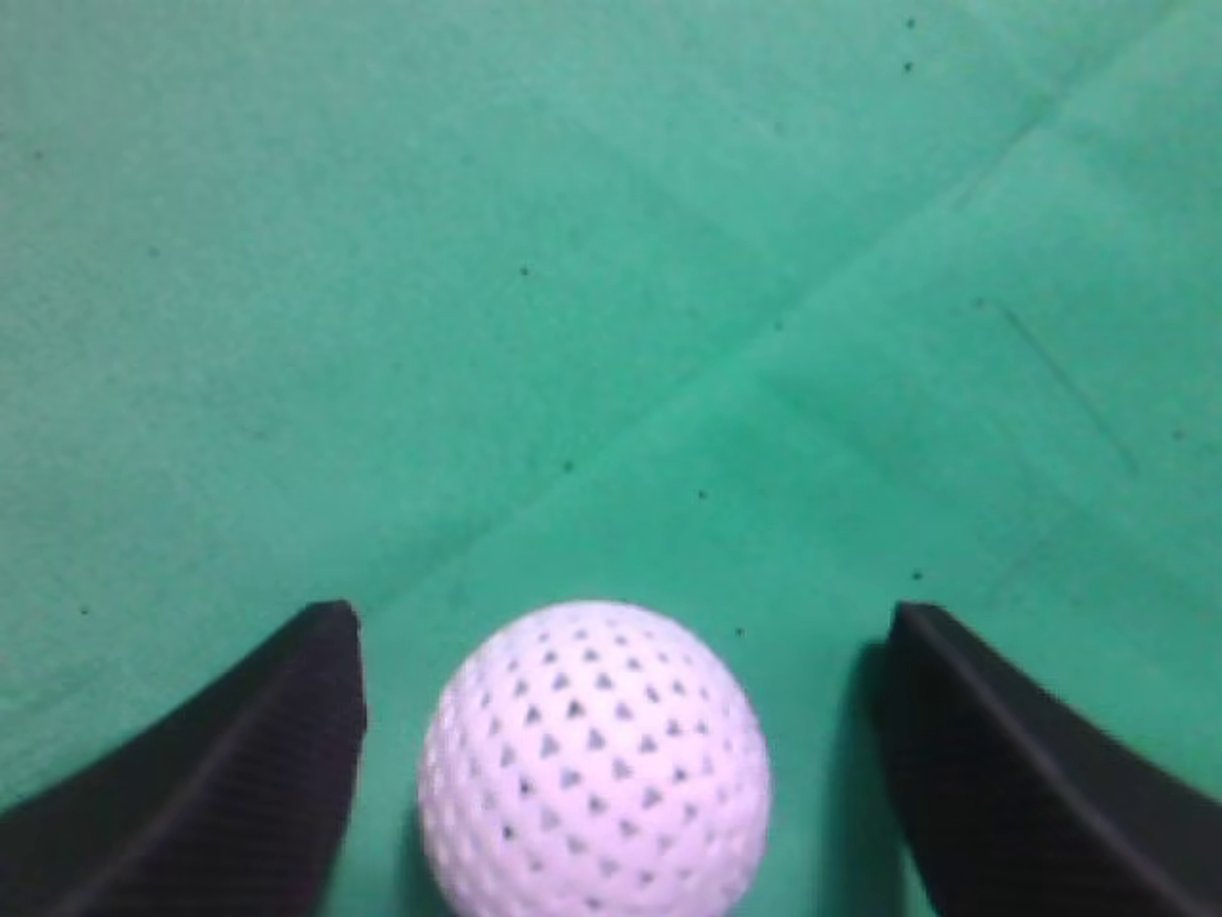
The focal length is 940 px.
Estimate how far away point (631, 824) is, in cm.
9.4
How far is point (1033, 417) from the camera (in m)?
0.14
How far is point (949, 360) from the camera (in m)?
0.14
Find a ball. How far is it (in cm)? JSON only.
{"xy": [596, 778], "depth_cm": 9.4}
